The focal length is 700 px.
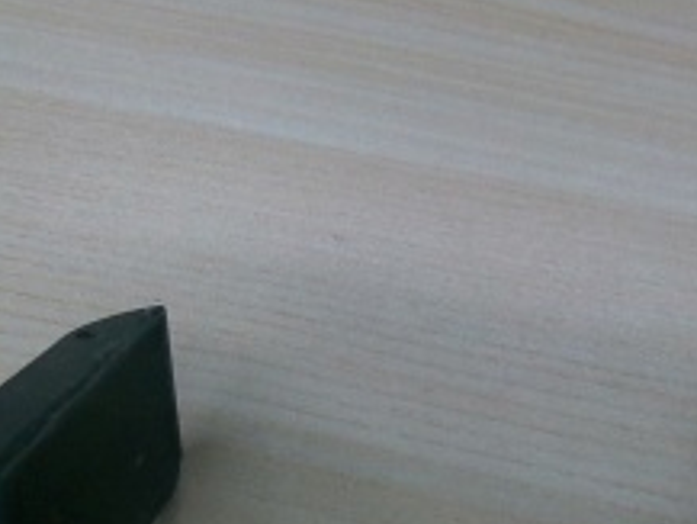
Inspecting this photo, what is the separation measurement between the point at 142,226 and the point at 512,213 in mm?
63

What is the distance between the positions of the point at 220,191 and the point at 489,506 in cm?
7.0

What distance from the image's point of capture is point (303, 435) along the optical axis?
0.333 ft

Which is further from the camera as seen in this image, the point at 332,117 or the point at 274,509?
the point at 332,117

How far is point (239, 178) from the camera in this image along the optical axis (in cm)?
12.6

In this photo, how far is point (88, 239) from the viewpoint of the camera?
122mm

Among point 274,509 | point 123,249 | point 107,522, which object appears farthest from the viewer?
point 123,249

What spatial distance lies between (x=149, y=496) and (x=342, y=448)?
30 millimetres

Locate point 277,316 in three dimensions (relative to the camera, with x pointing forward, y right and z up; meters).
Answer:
(0.112, -0.011, -0.009)

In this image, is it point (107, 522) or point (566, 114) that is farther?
point (566, 114)

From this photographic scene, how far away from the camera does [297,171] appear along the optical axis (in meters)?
0.126

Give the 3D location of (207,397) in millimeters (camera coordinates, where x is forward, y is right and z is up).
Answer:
(106, -21, -20)

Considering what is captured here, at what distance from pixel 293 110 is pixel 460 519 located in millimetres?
79

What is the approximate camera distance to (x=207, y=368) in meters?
0.108

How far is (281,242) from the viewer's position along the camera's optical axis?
0.119 metres

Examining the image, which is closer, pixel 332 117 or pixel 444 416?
pixel 444 416

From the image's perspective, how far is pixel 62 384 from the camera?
0.066 metres

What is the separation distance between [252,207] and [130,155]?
0.085 ft

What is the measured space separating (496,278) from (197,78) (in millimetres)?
71

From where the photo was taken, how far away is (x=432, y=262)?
0.114 m

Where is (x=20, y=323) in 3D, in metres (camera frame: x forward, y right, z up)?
(0.115, -0.051, -0.010)

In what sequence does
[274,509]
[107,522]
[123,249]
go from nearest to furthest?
[107,522], [274,509], [123,249]

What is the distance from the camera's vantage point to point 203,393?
0.106m
